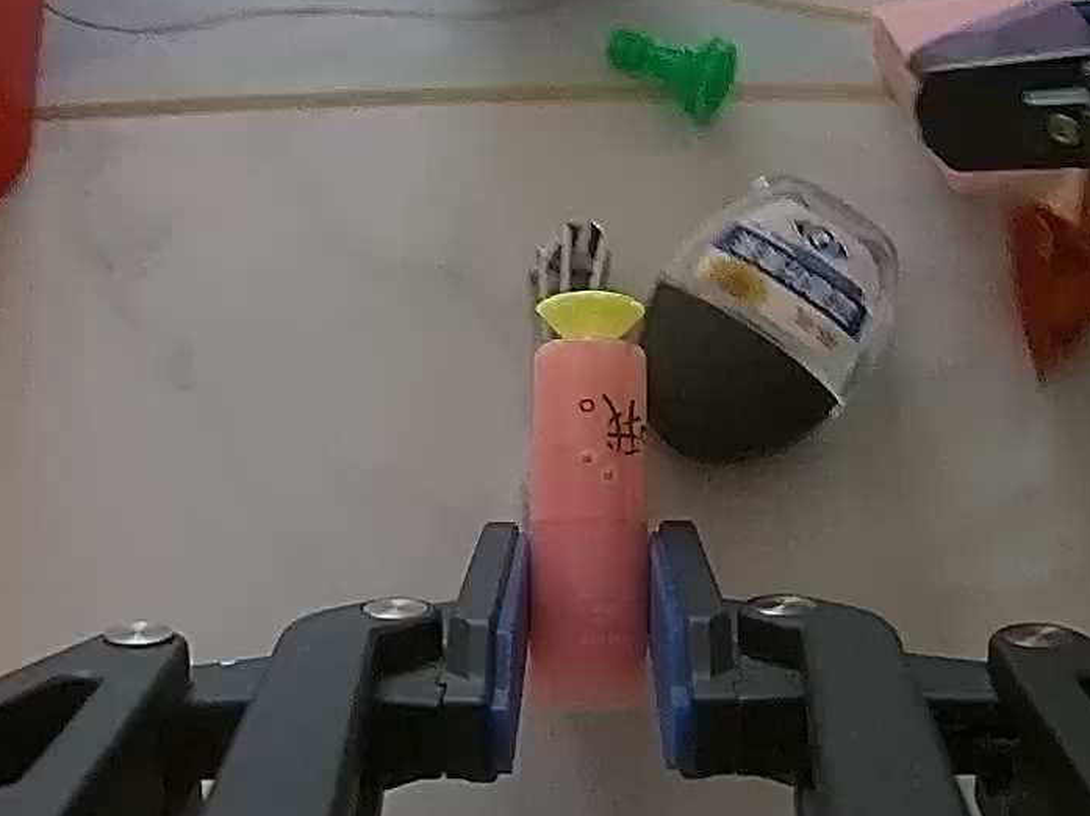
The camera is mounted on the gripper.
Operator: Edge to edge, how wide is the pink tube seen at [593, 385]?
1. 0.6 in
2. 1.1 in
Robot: 1. 0.6 in
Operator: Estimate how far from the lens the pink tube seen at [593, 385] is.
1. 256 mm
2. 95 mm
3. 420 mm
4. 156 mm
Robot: 4. 156 mm
